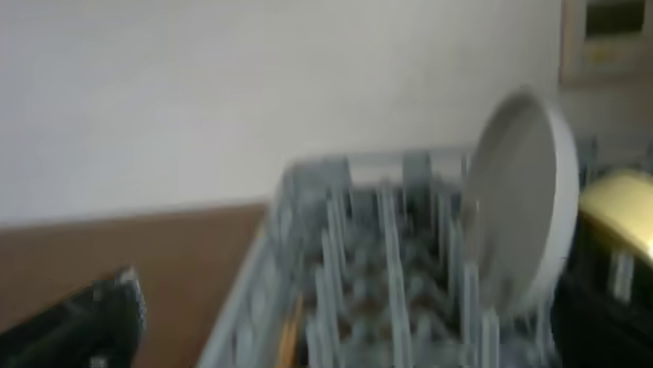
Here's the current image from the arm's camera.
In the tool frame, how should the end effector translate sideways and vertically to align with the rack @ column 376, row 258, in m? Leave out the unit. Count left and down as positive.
-0.031, 0.241
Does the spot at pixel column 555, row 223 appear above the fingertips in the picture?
yes
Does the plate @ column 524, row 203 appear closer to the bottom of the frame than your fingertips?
no
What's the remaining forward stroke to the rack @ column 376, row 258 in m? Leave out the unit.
0.296
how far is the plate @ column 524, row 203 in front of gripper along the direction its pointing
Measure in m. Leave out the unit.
0.217
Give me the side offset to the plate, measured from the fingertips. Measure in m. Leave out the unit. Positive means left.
-0.140
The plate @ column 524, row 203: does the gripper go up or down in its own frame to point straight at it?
down
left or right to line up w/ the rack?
right
